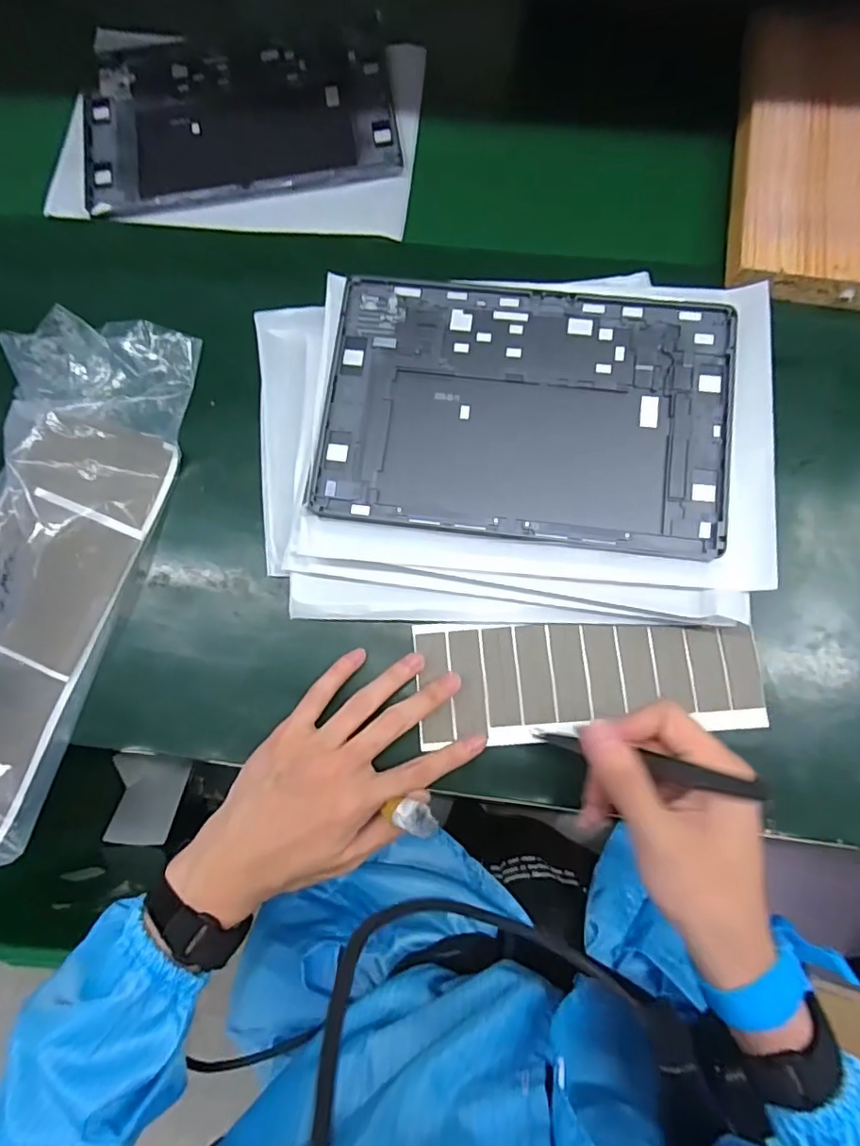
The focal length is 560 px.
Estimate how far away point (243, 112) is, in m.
0.466
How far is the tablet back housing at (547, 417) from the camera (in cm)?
36.5
